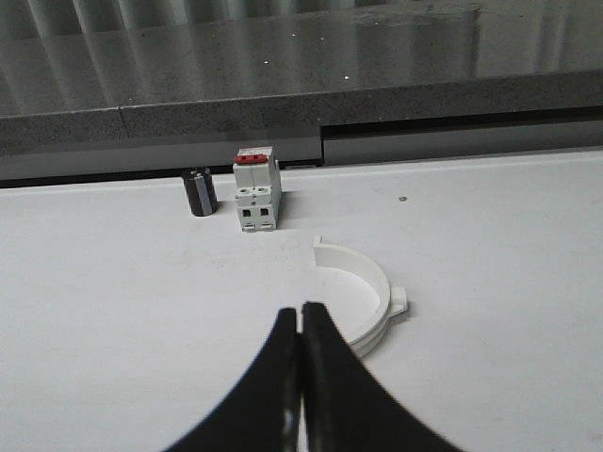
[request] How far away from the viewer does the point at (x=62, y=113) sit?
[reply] 54.2 centimetres.
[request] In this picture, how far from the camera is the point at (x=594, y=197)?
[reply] 45.6 centimetres.
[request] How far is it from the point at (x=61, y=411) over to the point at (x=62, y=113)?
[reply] 36.1 centimetres.
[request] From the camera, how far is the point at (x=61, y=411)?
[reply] 30.6 centimetres.
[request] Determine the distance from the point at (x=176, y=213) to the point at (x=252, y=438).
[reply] 47.2 centimetres.
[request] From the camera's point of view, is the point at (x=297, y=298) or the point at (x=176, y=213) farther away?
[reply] The point at (x=176, y=213).
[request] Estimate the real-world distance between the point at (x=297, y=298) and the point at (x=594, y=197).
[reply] 31.1 centimetres.
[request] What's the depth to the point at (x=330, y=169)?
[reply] 56.9 centimetres.
